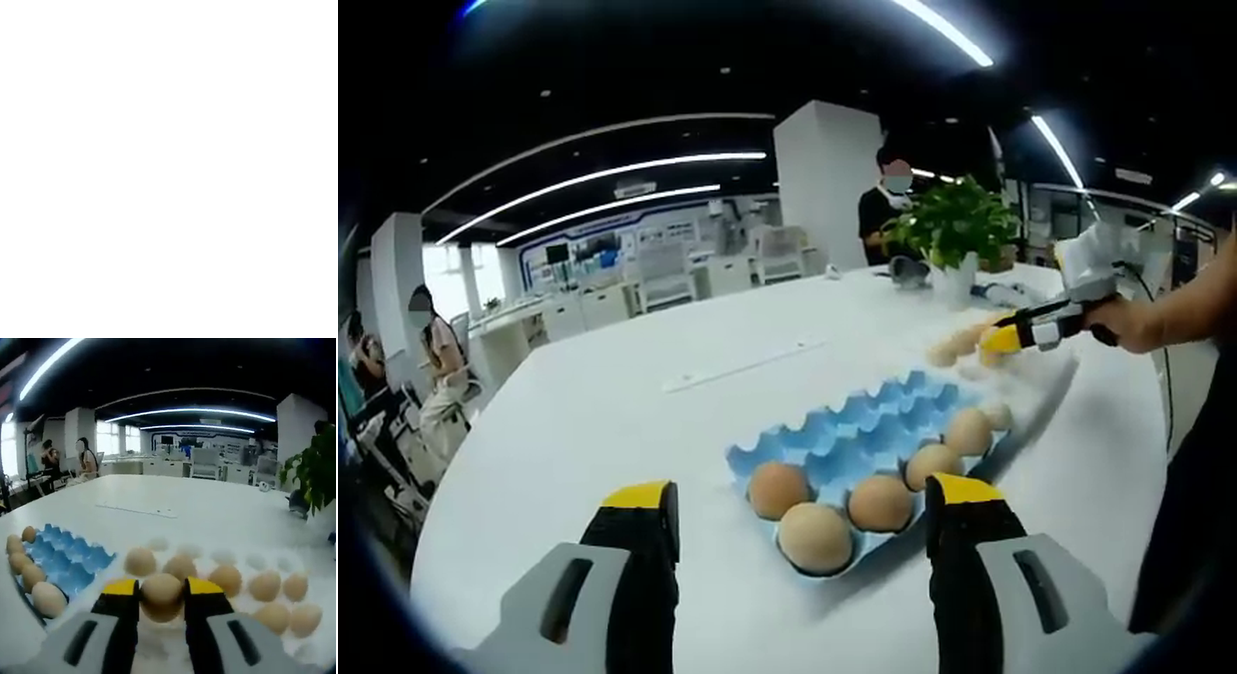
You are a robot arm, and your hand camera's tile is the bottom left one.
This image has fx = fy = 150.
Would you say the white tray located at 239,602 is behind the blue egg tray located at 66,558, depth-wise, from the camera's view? no
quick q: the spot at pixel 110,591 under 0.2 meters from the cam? yes
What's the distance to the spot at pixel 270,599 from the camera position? ~0.106 meters
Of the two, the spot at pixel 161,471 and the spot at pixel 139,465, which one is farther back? the spot at pixel 139,465
